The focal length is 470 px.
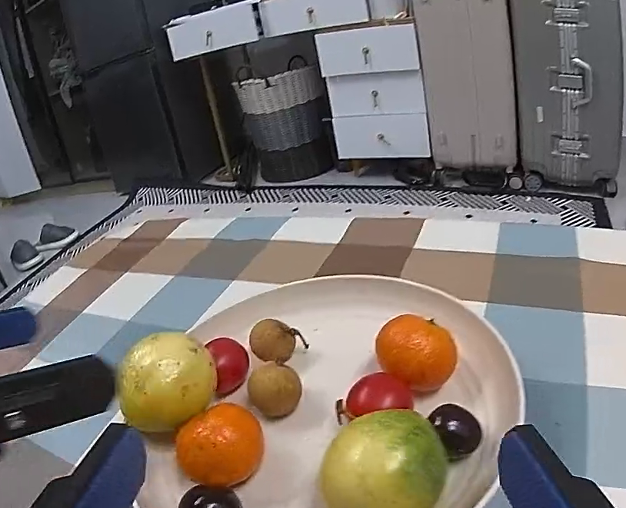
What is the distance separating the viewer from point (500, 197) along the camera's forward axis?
4.738ft

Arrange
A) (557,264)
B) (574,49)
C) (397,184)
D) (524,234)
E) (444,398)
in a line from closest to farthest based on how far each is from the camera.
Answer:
(444,398) → (557,264) → (524,234) → (574,49) → (397,184)

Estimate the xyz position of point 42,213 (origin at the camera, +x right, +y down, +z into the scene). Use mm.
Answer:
(-1590, -278, 2456)

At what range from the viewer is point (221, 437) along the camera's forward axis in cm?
18.8

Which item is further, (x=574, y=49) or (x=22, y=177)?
(x=22, y=177)

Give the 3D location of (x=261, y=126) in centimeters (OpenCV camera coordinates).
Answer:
(-20.1, -49.8, 178.5)

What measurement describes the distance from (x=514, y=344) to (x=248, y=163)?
1899 millimetres

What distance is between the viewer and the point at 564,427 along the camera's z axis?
195 mm

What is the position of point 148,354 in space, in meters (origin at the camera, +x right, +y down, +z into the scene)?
(-0.078, 0.046, 0.211)

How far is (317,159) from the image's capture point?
1.857 m

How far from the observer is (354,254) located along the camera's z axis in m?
0.379

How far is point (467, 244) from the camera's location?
360mm

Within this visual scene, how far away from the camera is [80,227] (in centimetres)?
203.5

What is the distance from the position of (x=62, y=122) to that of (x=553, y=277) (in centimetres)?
268.5

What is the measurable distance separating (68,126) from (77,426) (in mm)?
2533

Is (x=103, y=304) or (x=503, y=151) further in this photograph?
(x=503, y=151)

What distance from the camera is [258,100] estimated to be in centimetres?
171.3

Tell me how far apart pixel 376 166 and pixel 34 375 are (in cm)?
176.6

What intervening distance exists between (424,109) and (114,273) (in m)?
1.314

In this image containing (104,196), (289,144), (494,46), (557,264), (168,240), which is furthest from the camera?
(104,196)

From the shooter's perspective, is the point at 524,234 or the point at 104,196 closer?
the point at 524,234

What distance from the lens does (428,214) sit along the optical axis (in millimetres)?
1423

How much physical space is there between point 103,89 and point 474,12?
1.646m
